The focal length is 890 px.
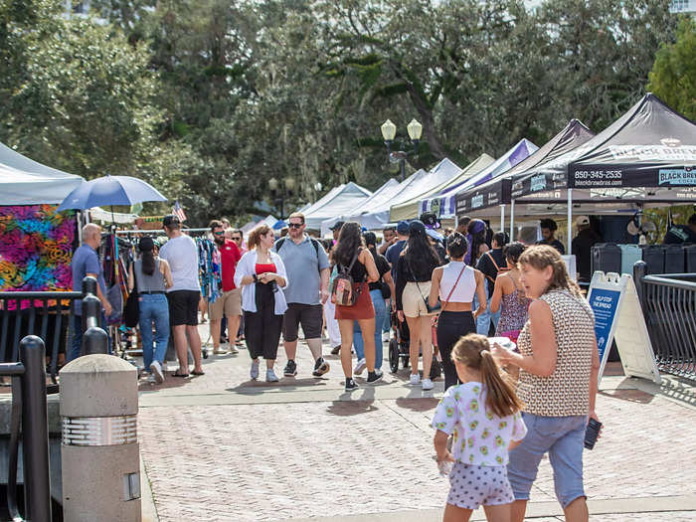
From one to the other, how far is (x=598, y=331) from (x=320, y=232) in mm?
17298

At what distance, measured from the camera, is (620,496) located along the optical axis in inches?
230

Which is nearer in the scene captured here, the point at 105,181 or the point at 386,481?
the point at 386,481

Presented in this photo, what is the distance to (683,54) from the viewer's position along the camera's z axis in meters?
24.0

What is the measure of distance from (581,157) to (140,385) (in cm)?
643

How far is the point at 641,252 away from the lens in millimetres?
11531

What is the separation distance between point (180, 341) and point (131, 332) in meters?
4.03

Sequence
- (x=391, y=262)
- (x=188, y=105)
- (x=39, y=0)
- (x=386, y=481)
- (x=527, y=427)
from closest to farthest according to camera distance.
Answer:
(x=527, y=427) → (x=386, y=481) → (x=391, y=262) → (x=39, y=0) → (x=188, y=105)

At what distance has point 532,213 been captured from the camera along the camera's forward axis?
722 inches

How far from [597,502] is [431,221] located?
6718mm

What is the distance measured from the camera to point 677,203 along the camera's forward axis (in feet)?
52.4

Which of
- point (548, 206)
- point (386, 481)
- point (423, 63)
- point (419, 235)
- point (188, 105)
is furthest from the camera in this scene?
point (188, 105)

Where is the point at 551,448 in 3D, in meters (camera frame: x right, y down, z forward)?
(1.05, 0.97, 4.59)

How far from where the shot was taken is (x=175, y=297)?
11258mm

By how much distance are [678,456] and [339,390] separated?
4196mm

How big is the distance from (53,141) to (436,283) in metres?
18.2

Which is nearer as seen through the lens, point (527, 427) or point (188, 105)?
point (527, 427)

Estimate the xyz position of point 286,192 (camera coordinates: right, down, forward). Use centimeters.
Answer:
(-276, -309, 3997)

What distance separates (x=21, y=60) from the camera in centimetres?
2184

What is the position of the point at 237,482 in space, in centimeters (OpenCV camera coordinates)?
(-79, 159, 634)

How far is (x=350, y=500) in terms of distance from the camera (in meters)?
5.88

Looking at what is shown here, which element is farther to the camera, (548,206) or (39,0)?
(39,0)

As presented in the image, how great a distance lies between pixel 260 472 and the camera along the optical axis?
6609 millimetres
